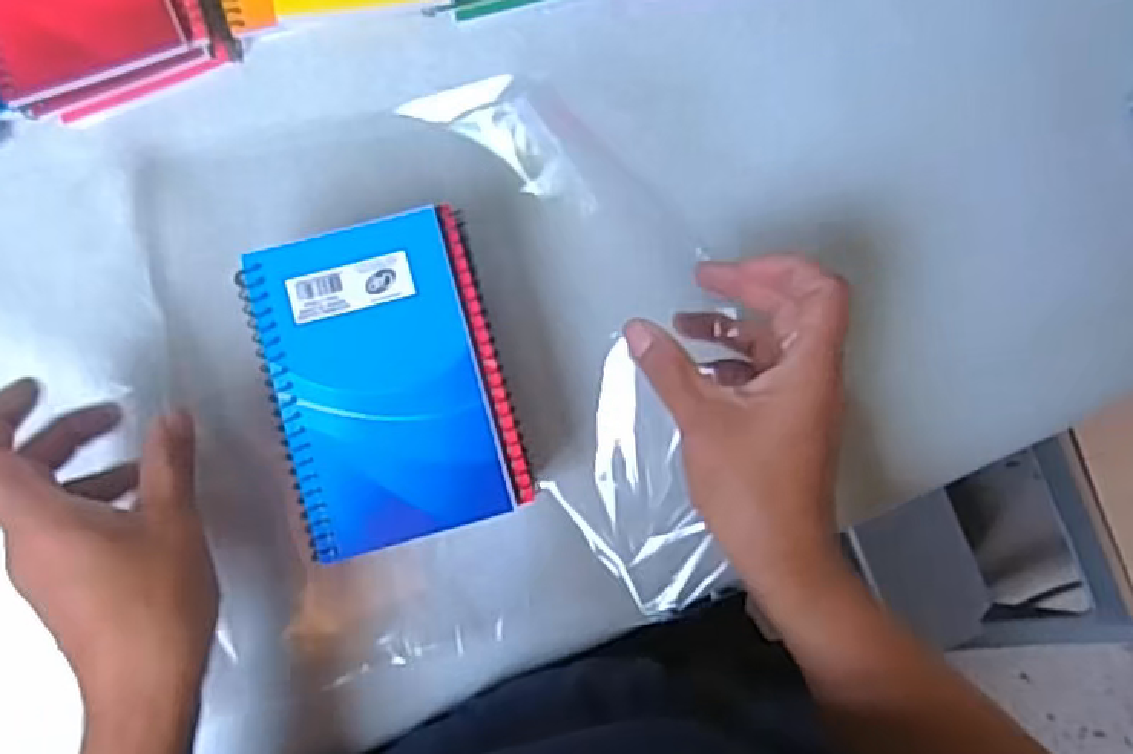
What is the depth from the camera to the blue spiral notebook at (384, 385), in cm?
40.1
